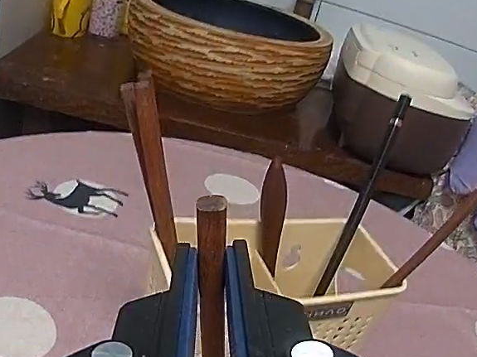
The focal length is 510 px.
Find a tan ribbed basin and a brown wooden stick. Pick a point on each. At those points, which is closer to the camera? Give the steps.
Tan ribbed basin: at (226, 52), depth ≈ 78.1 cm
Brown wooden stick: at (212, 209), depth ≈ 11.5 cm
Comparison: 11.5 < 78.1
Answer: brown wooden stick
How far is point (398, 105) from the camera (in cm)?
33.0
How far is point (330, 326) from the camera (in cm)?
26.5
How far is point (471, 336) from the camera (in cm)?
46.1
